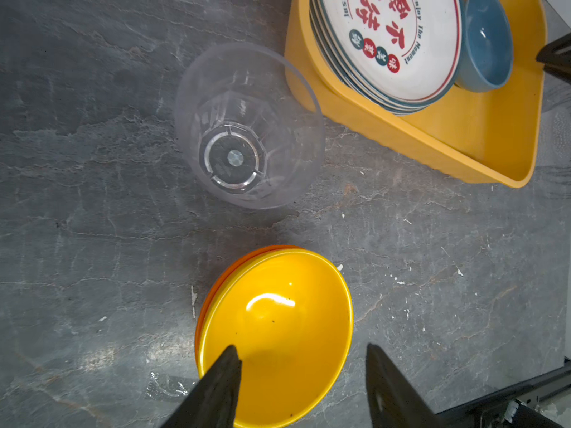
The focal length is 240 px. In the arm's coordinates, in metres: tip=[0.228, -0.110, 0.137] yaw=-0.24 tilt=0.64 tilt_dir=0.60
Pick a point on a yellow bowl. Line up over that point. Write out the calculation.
Yellow bowl: pixel (281, 312)
Where the gripper would land: (240, 288)
Error right in the image ≈ 0.037 m
Error up in the image ≈ -0.027 m
Image right, in the arm's axes = (cos(yaw), sin(yaw)) = (cos(-0.24), sin(-0.24)) = (0.971, -0.238)
Image up, in the arm's axes = (-sin(yaw), cos(yaw)) = (0.238, 0.971)
Move = error right × image right + error up × image up = 0.037 × (0.971, -0.238) + (-0.027) × (0.238, 0.971) = (0.030, -0.035) m
Target = tip + move = (0.228, -0.110) + (0.030, -0.035) = (0.258, -0.145) m
Length of the move = √(0.030² + (-0.035)²) = 0.046 m
Lined up before moving (within 0.02 m)? 0.046 ≥ 0.02, so no
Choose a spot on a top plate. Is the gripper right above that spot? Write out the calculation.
Top plate: pixel (398, 40)
Where the gripper would land: (240, 288)
Error right in the image ≈ 0.168 m
Error up in the image ≈ 0.231 m
Image right, in the arm's axes = (cos(yaw), sin(yaw)) = (cos(-0.24), sin(-0.24)) = (0.971, -0.238)
Image up, in the arm's axes = (-sin(yaw), cos(yaw)) = (0.238, 0.971)
Move = error right × image right + error up × image up = 0.168 × (0.971, -0.238) + 0.231 × (0.238, 0.971) = (0.218, 0.184) m
Target = tip + move = (0.228, -0.110) + (0.218, 0.184) = (0.446, 0.074) m
Length of the move = √(0.218² + 0.184²) = 0.285 m
Lined up (within 0.02 m)? 0.285 ≥ 0.02, so no
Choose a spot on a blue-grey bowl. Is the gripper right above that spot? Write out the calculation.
Blue-grey bowl: pixel (486, 57)
Where the gripper would land: (240, 288)
Error right in the image ≈ 0.349 m
Error up in the image ≈ 0.267 m
Image right, in the arm's axes = (cos(yaw), sin(yaw)) = (cos(-0.24), sin(-0.24)) = (0.971, -0.238)
Image up, in the arm's axes = (-sin(yaw), cos(yaw)) = (0.238, 0.971)
Move = error right × image right + error up × image up = 0.349 × (0.971, -0.238) + 0.267 × (0.238, 0.971) = (0.402, 0.176) m
Target = tip + move = (0.228, -0.110) + (0.402, 0.176) = (0.630, 0.066) m
Length of the move = √(0.402² + 0.176²) = 0.439 m
Lined up (within 0.02 m)? 0.439 ≥ 0.02, so no
